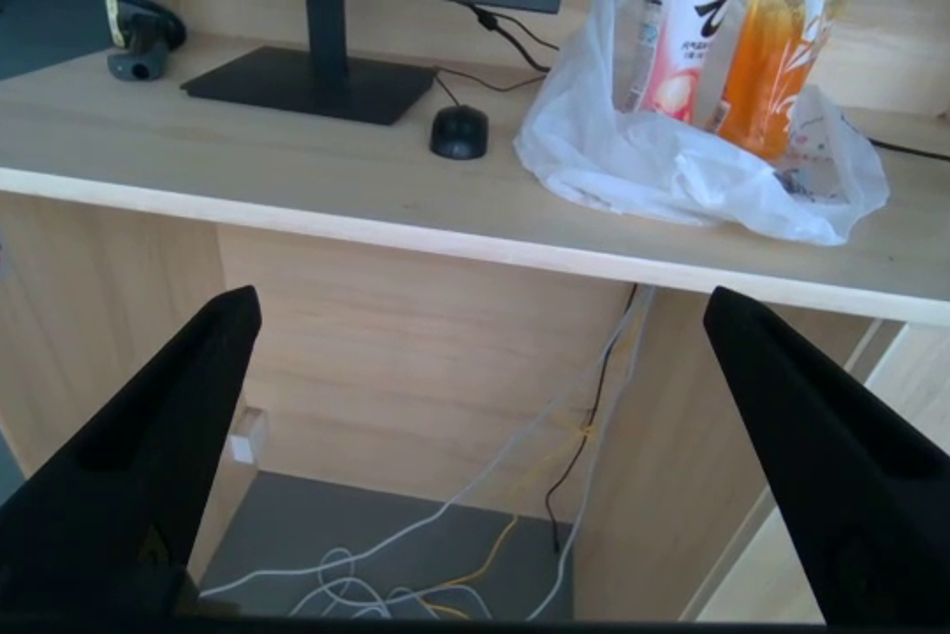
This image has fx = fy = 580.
**When the black computer mouse located at (x=458, y=140) is moved to the translucent white plastic shopping bag located at (x=630, y=164), does it go right or left in the photo?**
right

**Would you say the black computer mouse located at (x=458, y=140) is narrower than 10 centimeters?**
Yes

